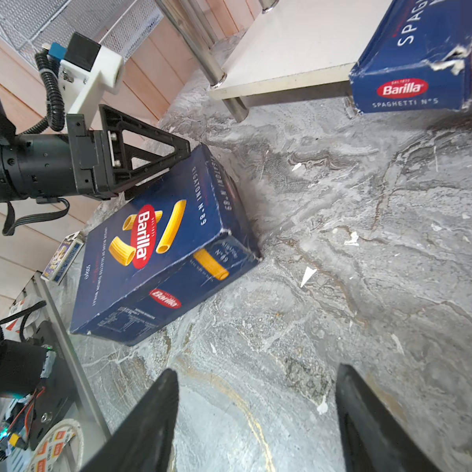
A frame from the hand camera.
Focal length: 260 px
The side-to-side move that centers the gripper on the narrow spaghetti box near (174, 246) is 2.6 inches to the left.
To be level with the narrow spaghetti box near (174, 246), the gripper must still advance 5.7 inches.
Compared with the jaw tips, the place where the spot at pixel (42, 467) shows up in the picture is lower.
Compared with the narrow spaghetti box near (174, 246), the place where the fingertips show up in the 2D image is lower.
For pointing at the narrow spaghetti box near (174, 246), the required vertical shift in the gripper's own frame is down.
